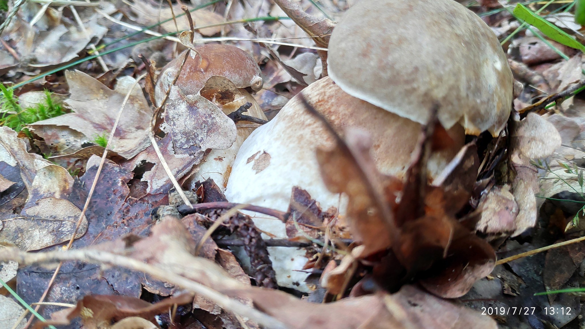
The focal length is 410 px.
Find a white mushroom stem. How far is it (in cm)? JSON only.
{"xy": [299, 163], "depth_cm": 17.3}
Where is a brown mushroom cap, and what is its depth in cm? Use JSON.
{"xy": [209, 68], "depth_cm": 22.2}
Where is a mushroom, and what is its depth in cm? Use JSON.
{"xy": [209, 104], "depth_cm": 20.5}
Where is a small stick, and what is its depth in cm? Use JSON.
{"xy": [231, 205], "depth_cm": 16.6}
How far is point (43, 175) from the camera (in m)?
0.203
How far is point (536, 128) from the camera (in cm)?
16.9
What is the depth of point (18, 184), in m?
0.208
